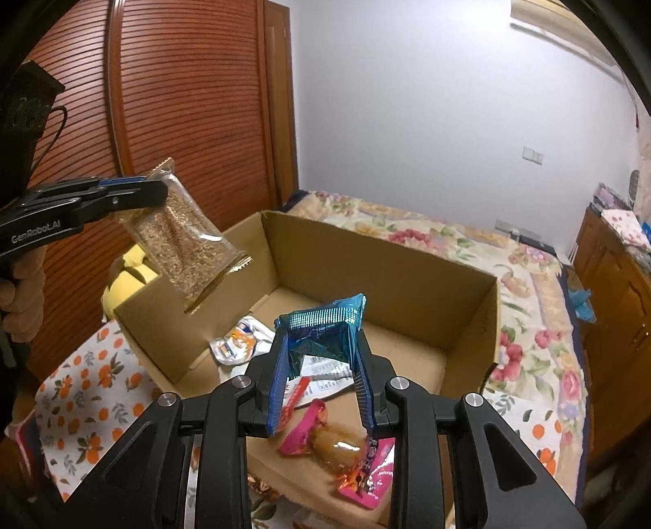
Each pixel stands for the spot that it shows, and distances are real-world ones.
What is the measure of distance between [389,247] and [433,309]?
3.46 inches

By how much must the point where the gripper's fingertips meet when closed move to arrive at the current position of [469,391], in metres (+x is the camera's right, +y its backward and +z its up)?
(0.114, -0.020, -0.056)

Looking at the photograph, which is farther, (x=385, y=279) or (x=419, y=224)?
(x=419, y=224)

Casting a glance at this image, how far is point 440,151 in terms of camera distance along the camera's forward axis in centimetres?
153.1

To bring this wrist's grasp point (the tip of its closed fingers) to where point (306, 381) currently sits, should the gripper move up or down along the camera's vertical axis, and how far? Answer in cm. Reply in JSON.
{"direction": "down", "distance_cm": 7.6}

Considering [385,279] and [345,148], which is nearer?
[385,279]

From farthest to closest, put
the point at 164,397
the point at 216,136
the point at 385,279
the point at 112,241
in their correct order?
the point at 216,136 → the point at 112,241 → the point at 385,279 → the point at 164,397

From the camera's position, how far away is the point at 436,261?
9.11 inches

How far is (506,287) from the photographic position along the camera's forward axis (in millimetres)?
754

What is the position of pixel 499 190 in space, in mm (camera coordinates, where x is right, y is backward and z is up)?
(1333, -1427, 581)

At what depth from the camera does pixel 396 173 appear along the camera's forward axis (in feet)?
5.936

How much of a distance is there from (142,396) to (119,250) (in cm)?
66.9

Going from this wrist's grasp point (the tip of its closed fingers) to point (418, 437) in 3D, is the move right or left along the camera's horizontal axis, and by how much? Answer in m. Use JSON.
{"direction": "right", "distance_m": 0.025}

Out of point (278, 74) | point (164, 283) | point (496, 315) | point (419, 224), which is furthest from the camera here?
point (278, 74)

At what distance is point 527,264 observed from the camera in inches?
32.82

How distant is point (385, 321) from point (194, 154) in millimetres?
871

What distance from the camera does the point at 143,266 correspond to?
21.51 inches

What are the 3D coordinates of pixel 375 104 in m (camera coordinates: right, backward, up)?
(0.427, -1.556, 1.237)

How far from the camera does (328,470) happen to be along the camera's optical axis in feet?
0.568

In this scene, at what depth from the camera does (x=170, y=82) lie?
55.8 cm

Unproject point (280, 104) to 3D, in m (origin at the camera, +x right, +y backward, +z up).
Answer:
(-0.309, -1.693, 1.332)

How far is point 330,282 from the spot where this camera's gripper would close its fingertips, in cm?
19.9

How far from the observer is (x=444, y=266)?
0.229m

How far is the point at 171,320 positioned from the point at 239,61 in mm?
1071

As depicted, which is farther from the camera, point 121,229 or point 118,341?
point 121,229

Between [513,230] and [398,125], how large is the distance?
1.198 metres

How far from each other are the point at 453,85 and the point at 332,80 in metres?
0.938
